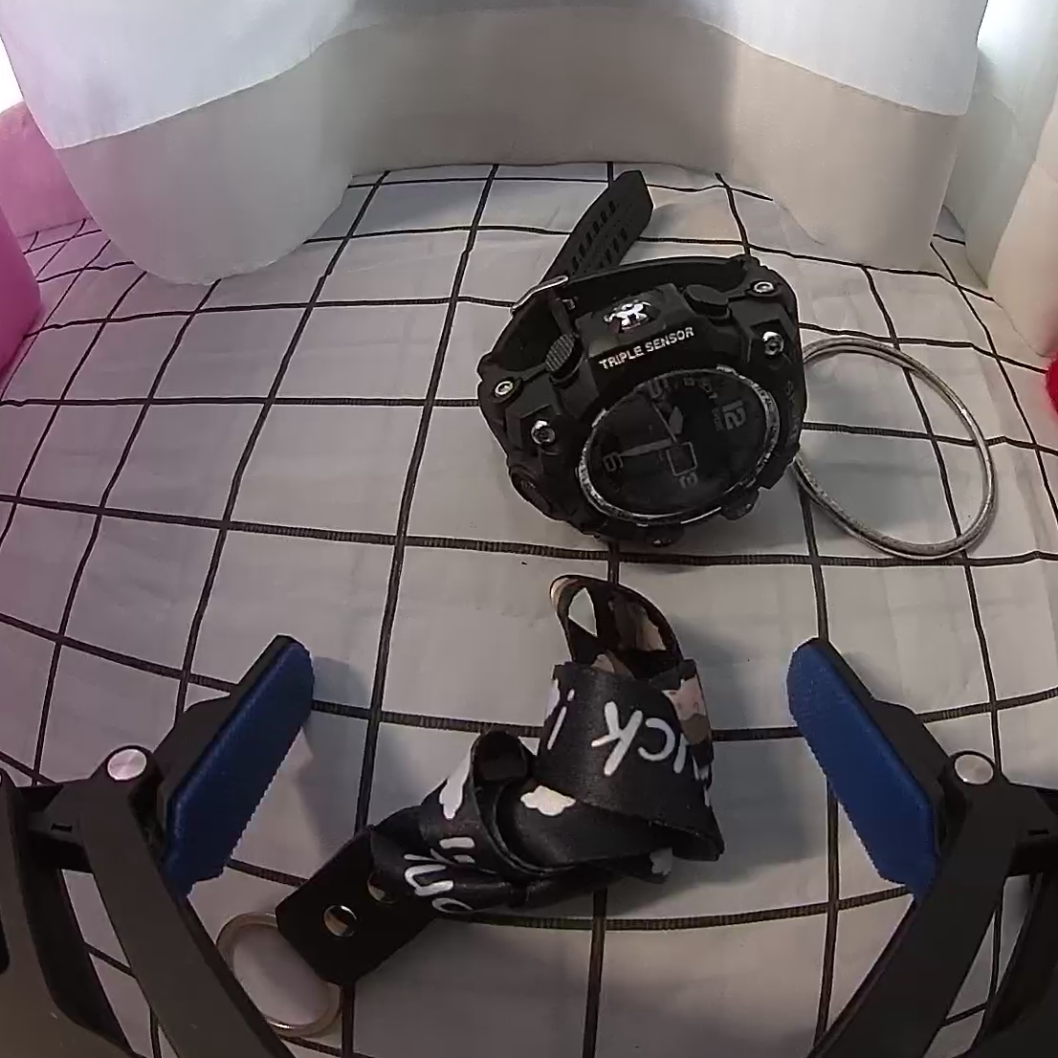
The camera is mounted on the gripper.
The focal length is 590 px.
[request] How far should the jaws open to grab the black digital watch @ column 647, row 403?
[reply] Roughly 6.8 cm.
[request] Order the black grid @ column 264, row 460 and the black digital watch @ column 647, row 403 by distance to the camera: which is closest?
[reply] The black digital watch.
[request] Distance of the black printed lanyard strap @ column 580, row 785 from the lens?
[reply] Roughly 7.6 cm.
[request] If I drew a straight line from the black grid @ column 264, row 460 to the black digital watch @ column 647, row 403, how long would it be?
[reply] Roughly 10.1 cm.
